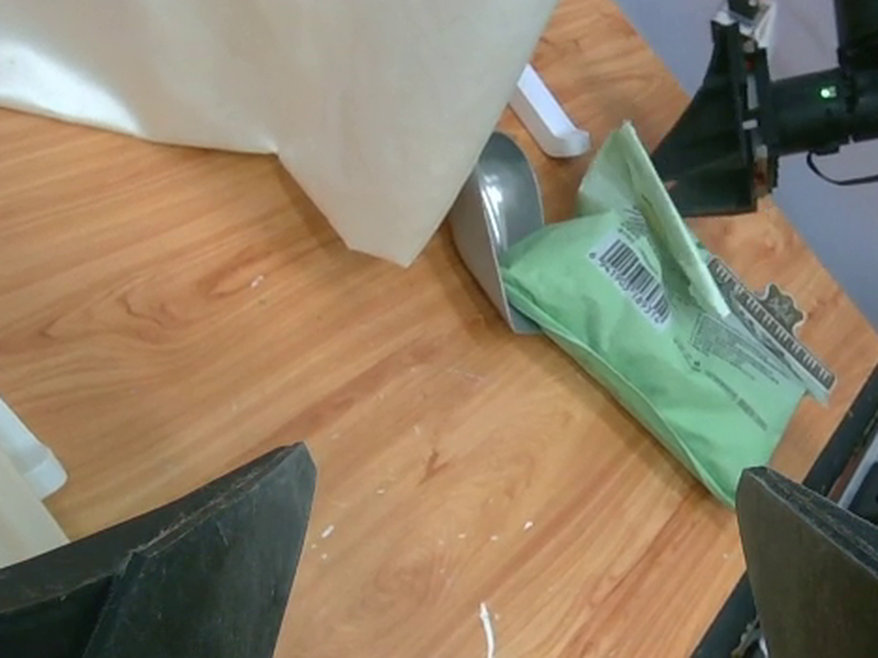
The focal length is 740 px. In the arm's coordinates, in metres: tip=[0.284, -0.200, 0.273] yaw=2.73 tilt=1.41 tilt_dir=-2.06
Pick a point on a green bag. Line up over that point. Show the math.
Green bag: at (603, 280)
Going straight down, the gripper lands at: (266, 651)
Gap right in the image ≈ 0.159 m
Gap up in the image ≈ 0.244 m
Image right, in the arm's axes = (cos(yaw), sin(yaw)) = (cos(2.73), sin(2.73)) = (-0.916, 0.400)
Image up, in the arm's axes = (-sin(yaw), cos(yaw)) = (-0.400, -0.916)
Move = gap right × image right + gap up × image up = 0.159 × (-0.916, 0.400) + 0.244 × (-0.400, -0.916) = (-0.243, -0.160) m
Goal = tip + move = (0.284, -0.200) + (-0.243, -0.160) = (0.041, -0.360) m
Length of the move = √((-0.243)² + (-0.160)²) = 0.291 m
Lined up to begin with (within 0.02 m)? 0.291 ≥ 0.02, so no
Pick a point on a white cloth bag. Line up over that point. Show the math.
White cloth bag: at (357, 53)
Going straight down, the gripper lands at: (266, 651)
Gap right in the image ≈ -0.036 m (as if seen from straight overhead; perspective puts the point's pixel right of the landing spot)
Gap up in the image ≈ 0.248 m
Image right, in the arm's axes = (cos(yaw), sin(yaw)) = (cos(2.73), sin(2.73)) = (-0.916, 0.400)
Image up, in the arm's axes = (-sin(yaw), cos(yaw)) = (-0.400, -0.916)
Move = gap right × image right + gap up × image up = -0.036 × (-0.916, 0.400) + 0.248 × (-0.400, -0.916) = (-0.066, -0.242) m
Goal = tip + move = (0.284, -0.200) + (-0.066, -0.242) = (0.218, -0.442) m
Length of the move = √((-0.066)² + (-0.242)²) = 0.251 m
Lined up to begin with (within 0.02 m)? 0.251 ≥ 0.02, so no
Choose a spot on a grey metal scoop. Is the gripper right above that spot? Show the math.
Grey metal scoop: at (496, 212)
Going straight down, the gripper lands at: (266, 651)
Gap right in the image ≈ 0.090 m
Gap up in the image ≈ 0.294 m
Image right, in the arm's axes = (cos(yaw), sin(yaw)) = (cos(2.73), sin(2.73)) = (-0.916, 0.400)
Image up, in the arm's axes = (-sin(yaw), cos(yaw)) = (-0.400, -0.916)
Move = gap right × image right + gap up × image up = 0.090 × (-0.916, 0.400) + 0.294 × (-0.400, -0.916) = (-0.200, -0.233) m
Goal = tip + move = (0.284, -0.200) + (-0.200, -0.233) = (0.084, -0.433) m
Length of the move = √((-0.200)² + (-0.233)²) = 0.307 m
Lined up (within 0.02 m)? 0.307 ≥ 0.02, so no
